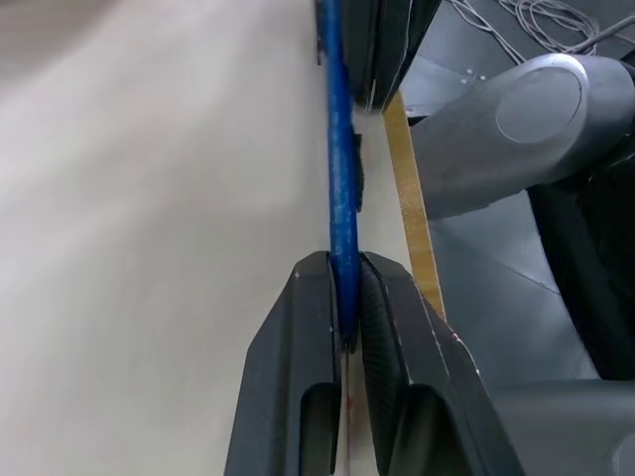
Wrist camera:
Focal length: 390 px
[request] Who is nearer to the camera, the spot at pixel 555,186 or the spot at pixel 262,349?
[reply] spot at pixel 262,349
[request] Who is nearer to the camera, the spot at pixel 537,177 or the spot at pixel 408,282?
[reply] spot at pixel 408,282
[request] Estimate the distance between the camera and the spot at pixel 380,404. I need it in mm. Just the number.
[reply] 67
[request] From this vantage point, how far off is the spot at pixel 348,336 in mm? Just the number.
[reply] 83
